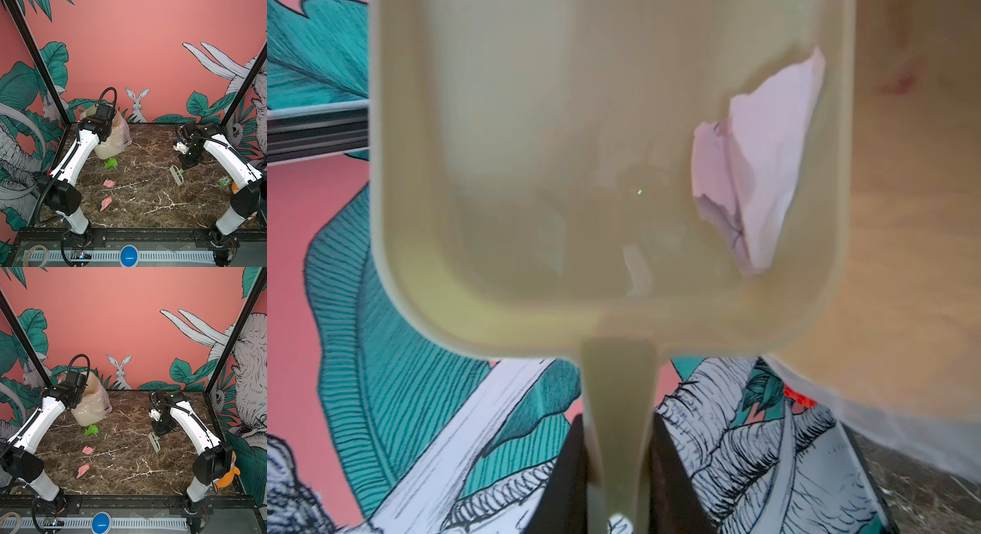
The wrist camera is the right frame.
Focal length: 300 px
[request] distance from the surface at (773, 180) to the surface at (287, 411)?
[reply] Approximately 443 mm.
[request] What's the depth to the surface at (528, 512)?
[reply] Approximately 320 mm.
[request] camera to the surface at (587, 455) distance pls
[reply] Approximately 81 mm.
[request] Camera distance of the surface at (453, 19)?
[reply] Approximately 78 mm.
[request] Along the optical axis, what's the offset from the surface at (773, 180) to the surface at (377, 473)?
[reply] Approximately 198 mm.
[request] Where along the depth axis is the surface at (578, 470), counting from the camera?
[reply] Approximately 73 mm.
